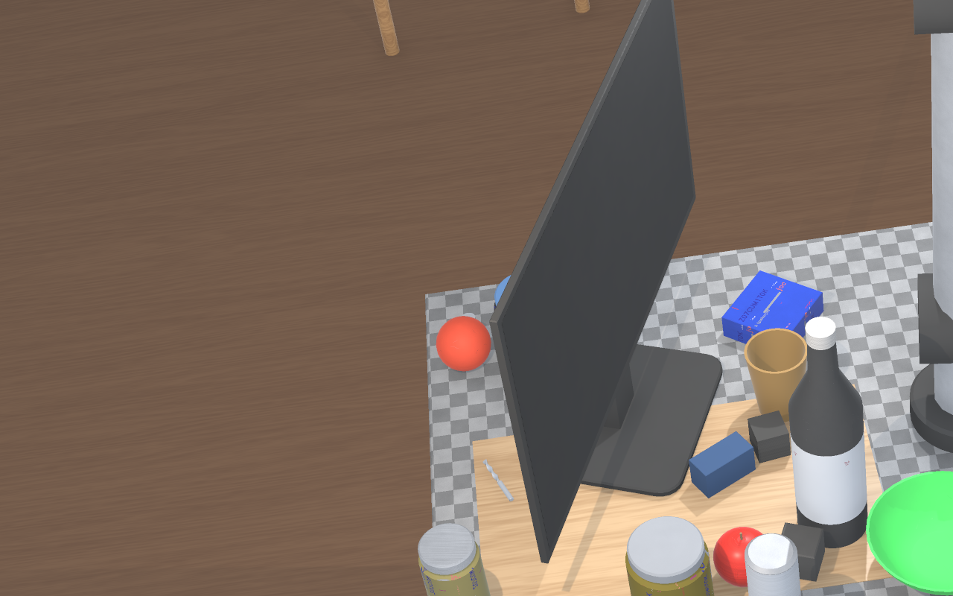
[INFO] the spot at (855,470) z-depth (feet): 7.2
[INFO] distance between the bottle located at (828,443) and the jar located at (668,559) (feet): 0.7
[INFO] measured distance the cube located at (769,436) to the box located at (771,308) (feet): 0.7
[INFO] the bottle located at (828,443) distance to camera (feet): 7.1
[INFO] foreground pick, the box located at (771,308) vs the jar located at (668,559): jar
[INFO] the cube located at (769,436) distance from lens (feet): 7.7
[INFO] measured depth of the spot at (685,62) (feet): 12.9
